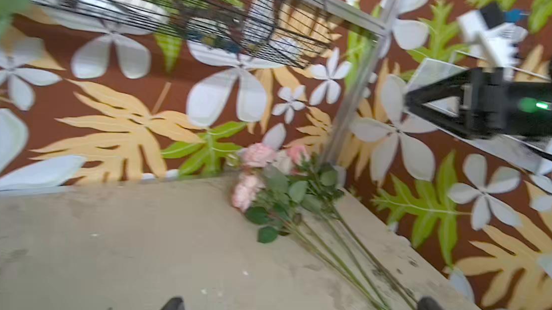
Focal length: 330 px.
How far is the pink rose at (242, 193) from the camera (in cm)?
58.9
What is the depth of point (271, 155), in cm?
65.0
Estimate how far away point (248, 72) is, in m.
0.674
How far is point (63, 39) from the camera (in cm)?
44.7
